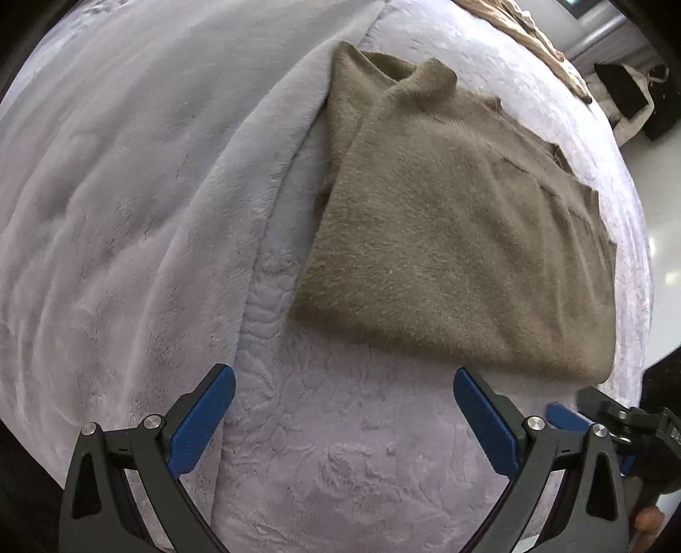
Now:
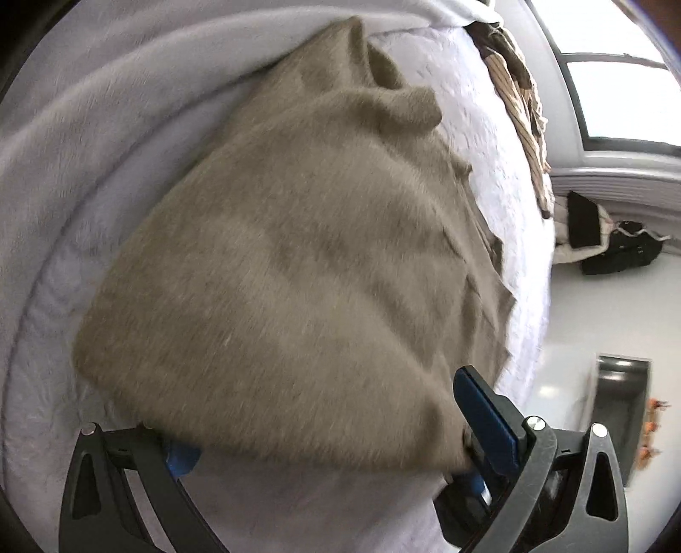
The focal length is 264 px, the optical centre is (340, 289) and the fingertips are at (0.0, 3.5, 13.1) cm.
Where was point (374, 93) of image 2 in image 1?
[401, 86]
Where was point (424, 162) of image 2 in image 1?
[463, 113]
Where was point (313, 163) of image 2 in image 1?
[396, 151]
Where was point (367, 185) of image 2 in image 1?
[434, 151]
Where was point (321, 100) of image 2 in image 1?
[375, 110]
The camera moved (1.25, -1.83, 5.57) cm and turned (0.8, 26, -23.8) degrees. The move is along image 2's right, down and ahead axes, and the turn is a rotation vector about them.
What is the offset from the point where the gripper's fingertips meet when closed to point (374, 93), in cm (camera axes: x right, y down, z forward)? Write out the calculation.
In image 1: (401, 86)
Lens distortion: too large to triangulate
Depth by eye ≈ 15.4 cm
Right of the camera ≈ 2.5 cm
Down from the camera ≈ -14.6 cm
From the fingertips = (right, down, depth) - fingertips = (2.5, -14.6, 15.4) - (0.0, 3.5, 13.1) = (2.5, -18.1, 2.3) cm
Between the fingers? no
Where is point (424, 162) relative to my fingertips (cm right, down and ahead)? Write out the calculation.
In image 1: (463, 113)
Lens distortion: too large to triangulate
Depth by eye ≈ 21.0 cm
Right of the camera ≈ 7.6 cm
Down from the camera ≈ -11.6 cm
From the fingertips = (right, down, depth) - fingertips = (7.6, -11.6, 21.0) - (0.0, 3.5, 13.1) = (7.6, -15.1, 7.9) cm
Between the fingers? no
